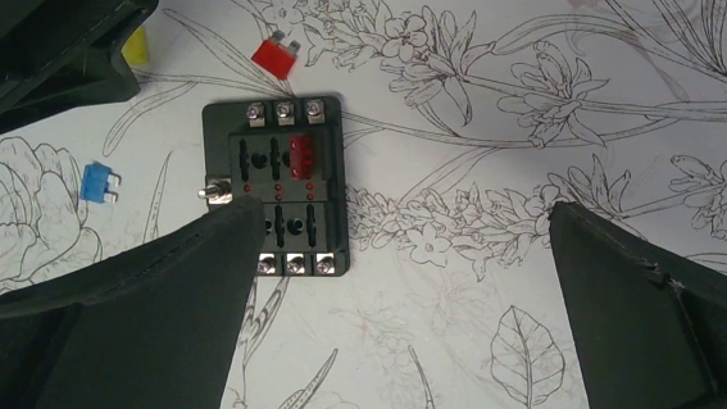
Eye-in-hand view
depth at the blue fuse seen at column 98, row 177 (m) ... 0.263
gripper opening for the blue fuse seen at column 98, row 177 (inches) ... 0.7
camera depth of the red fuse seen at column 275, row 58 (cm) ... 24.1
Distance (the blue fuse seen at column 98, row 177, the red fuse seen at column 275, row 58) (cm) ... 11.8
